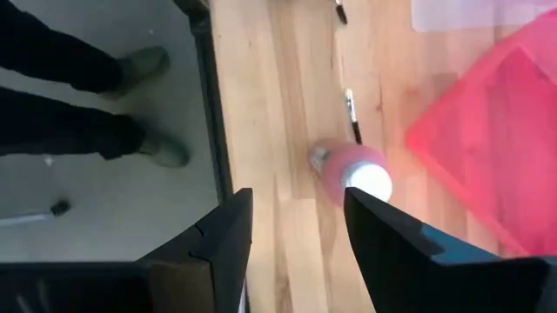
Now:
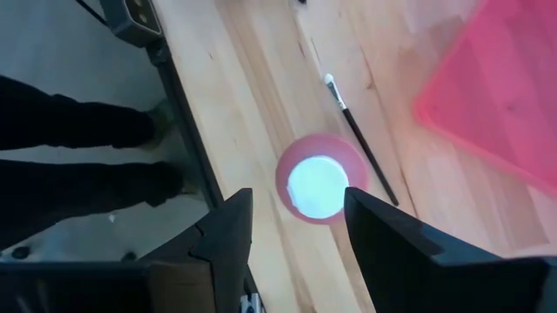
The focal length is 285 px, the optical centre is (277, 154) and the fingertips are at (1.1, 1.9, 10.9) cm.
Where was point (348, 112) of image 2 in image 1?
[356, 125]
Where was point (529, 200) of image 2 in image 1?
[465, 220]
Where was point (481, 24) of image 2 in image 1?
[471, 84]
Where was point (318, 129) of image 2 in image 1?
[328, 132]
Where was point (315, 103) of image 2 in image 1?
[331, 110]
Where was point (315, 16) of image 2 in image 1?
[349, 40]
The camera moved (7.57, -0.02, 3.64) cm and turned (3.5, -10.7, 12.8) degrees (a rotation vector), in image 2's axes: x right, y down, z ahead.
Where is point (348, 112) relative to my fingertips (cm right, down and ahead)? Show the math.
Same point in image 1: (356, 125)
Lens distortion: small
Without the rotation = (356, 125) rotated by (-3.5, 10.7, -12.8) degrees = (409, 117)
Shift in x = 409 − 348 = 61 px
Pixels from centre = 409 − 277 = 132 px
Depth = (focal length × move right − pixels from centre × move ahead) / shift = (285 × 7.57 − 132 × 3.64) / 61 = (2157.45 − 480.48) / 61 = 1676.97 / 61 = 27.5 cm
Right of the camera = (x − centre x) × depth / focal length = (348 − 277) × 27.5 / 285 = 6.9 cm
Down from the camera = (y − centre y) × depth / focal length = (112 − 154) × 27.5 / 285 = -4.1 cm
Offset = (right, down, depth) − fingertips = (6.9, -4.1, 27.5) − (1.1, 1.9, 10.9) = (5.8, -6.0, 16.6) cm
Is that point where the fingertips would close? no
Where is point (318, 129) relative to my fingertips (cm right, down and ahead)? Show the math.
Same point in image 1: (328, 132)
Lens distortion: small
Without the rotation = (328, 132) rotated by (-3.5, 10.7, -12.8) degrees = (380, 131)
Shift in x = 380 − 318 = 62 px
Pixels from centre = 380 − 277 = 103 px
Depth = (focal length × move right − pixels from centre × move ahead) / shift = (285 × 7.57 − 103 × 3.64) / 62 = (2157.45 − 374.92) / 62 = 1782.53 / 62 = 28.8 cm
Right of the camera = (x − centre x) × depth / focal length = (318 − 277) × 28.8 / 285 = 4.1 cm
Down from the camera = (y − centre y) × depth / focal length = (129 − 154) × 28.8 / 285 = -2.5 cm
Offset = (right, down, depth) − fingertips = (4.1, -2.5, 28.8) − (1.1, 1.9, 10.9) = (3.0, -4.4, 17.9) cm
Is that point where the fingertips would close? no
